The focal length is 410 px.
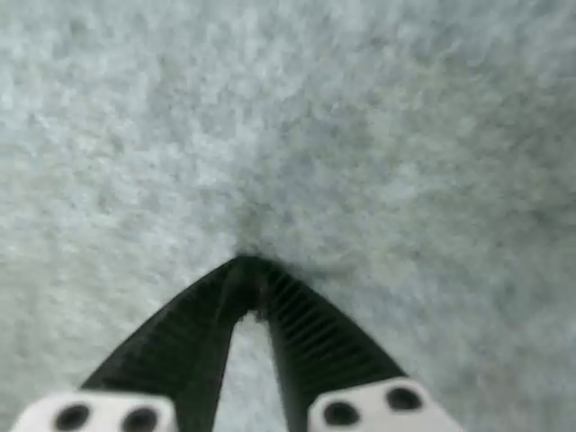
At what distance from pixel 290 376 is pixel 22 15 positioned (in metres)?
0.109

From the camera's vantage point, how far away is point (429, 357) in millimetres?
146

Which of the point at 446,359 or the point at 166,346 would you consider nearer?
the point at 166,346

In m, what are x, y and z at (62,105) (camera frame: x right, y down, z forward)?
(-0.061, -0.029, 0.113)

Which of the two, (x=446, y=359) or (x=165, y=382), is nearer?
(x=165, y=382)

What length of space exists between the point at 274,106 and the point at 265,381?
10.7cm

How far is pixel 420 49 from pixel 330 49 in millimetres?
21

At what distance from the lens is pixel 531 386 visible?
0.487 feet

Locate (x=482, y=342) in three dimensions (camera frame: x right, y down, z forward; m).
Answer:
(0.068, 0.045, 0.140)

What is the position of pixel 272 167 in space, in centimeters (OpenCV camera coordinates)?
(-0.3, -1.2, 11.6)

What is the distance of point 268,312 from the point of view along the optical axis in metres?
0.110

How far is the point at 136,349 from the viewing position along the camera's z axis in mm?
91

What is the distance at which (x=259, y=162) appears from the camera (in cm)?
11.6

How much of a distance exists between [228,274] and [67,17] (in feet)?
0.259

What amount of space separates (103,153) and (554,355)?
161 mm

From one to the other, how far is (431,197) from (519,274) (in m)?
0.039

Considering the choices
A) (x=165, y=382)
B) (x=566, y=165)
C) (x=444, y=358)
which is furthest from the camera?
(x=444, y=358)

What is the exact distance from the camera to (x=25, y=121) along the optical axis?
0.117m

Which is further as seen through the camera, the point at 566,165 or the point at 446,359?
the point at 446,359

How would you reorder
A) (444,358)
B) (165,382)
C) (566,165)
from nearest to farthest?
(165,382), (566,165), (444,358)

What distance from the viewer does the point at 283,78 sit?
0.104m

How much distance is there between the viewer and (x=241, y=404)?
0.169m

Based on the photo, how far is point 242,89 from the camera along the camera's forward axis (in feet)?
0.348
